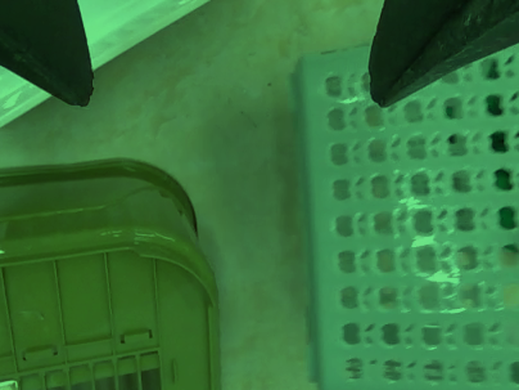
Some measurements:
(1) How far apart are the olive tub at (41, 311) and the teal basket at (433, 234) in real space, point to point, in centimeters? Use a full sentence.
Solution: From the olive tub at (41, 311) to the teal basket at (433, 234) it is 25.3 centimeters.
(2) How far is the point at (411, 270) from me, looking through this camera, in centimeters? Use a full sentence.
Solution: Along the camera's viewing axis, the point at (411, 270) is 32.1 centimeters out.
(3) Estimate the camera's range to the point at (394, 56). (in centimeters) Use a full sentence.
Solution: The depth of the point at (394, 56) is 12.7 centimeters.
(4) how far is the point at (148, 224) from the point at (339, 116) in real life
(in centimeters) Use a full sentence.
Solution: The 3D distance between the point at (339, 116) and the point at (148, 224) comes to 14.4 centimeters.
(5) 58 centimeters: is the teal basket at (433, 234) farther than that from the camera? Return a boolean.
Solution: False
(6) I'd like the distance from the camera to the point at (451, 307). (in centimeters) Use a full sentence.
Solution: The point at (451, 307) is at a depth of 32.0 centimeters.
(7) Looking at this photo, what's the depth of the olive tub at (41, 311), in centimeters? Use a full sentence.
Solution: From where the picture was taken, the olive tub at (41, 311) is about 32.2 centimeters away.
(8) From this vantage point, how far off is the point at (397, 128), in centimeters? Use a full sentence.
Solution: The camera sees the point at (397, 128) at a depth of 31.3 centimeters.
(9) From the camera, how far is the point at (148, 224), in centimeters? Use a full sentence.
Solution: From where the picture was taken, the point at (148, 224) is about 33.7 centimeters away.
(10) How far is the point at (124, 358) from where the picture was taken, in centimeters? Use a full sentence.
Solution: Seen from the camera, the point at (124, 358) lies at a depth of 35.1 centimeters.
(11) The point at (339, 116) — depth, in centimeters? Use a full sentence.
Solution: The range from the camera to the point at (339, 116) is 32.1 centimeters.
